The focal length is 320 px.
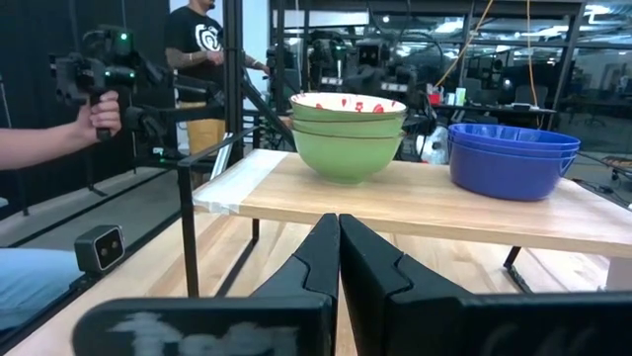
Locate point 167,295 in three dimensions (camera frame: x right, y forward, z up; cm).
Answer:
(-17.7, 38.1, -13.9)

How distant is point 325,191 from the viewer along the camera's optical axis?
0.31 metres

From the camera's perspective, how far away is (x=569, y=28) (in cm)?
299.8

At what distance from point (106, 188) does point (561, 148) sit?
2.53 metres

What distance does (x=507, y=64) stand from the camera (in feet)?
10.23

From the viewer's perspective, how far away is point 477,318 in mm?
36

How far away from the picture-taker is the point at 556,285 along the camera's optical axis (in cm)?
42.1

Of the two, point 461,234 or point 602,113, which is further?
point 602,113

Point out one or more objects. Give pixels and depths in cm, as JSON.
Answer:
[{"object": "bowls", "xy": [348, 153], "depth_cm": 28.8}]

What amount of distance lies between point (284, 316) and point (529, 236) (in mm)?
276

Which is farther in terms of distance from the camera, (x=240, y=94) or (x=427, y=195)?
(x=240, y=94)

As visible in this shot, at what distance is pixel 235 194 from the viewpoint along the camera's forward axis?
291 millimetres

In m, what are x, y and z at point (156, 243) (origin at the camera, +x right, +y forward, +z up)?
(-0.242, 0.486, -0.098)

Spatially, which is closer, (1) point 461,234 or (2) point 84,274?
(1) point 461,234

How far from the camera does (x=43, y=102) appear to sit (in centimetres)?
177.7

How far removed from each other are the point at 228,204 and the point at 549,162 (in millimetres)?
286

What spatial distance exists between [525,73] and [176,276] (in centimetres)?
370.1

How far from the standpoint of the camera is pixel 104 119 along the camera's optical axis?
1.683 feet
